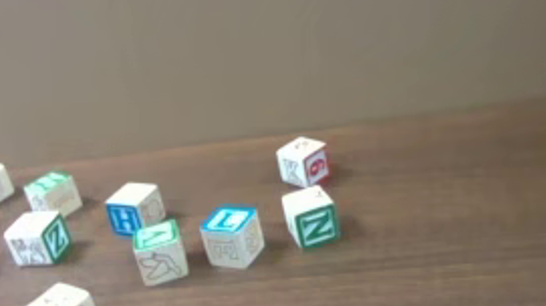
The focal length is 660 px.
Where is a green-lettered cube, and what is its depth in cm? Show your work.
Location: (158, 242)
Opposite edges: (153, 226), (167, 280)
Size in pixels = sqrt((167 - 153)^2 + (280 - 226)^2) = 56 px
Actual size ≈ 3.8 cm
Distance = focal length * actual size / size in pixels = 660 * 3.8 / 56 = 44.8 cm
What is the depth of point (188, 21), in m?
0.598
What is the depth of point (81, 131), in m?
0.649
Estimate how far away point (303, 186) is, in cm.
53.3
